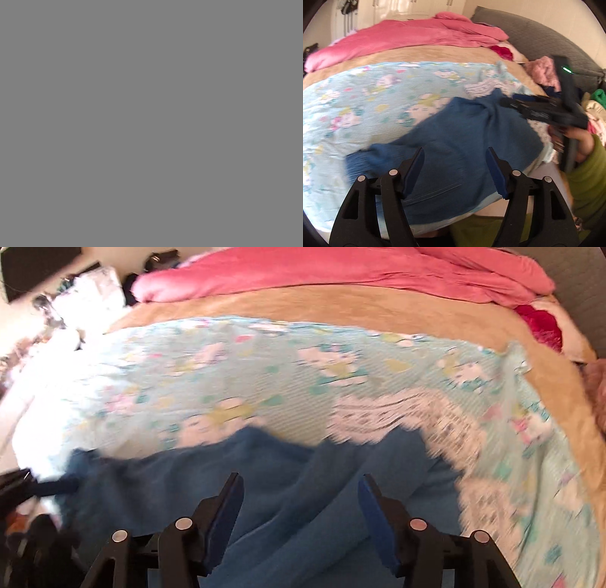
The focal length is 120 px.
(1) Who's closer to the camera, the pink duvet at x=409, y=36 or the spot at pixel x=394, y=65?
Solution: The spot at pixel x=394, y=65 is nearer the lens.
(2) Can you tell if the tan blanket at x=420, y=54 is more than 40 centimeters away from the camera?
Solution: Yes.
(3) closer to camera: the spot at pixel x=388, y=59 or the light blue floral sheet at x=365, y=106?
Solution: Should be the light blue floral sheet at x=365, y=106.
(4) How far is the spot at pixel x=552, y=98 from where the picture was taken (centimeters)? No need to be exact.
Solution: It's roughly 17 centimeters from the lens.
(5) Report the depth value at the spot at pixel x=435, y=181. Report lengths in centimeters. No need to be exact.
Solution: Somewhere near 16 centimeters.
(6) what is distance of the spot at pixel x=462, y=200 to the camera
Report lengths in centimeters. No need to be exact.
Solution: Looks like 16 centimeters.
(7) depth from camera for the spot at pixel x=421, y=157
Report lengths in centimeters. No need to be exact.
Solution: Maybe 10 centimeters.
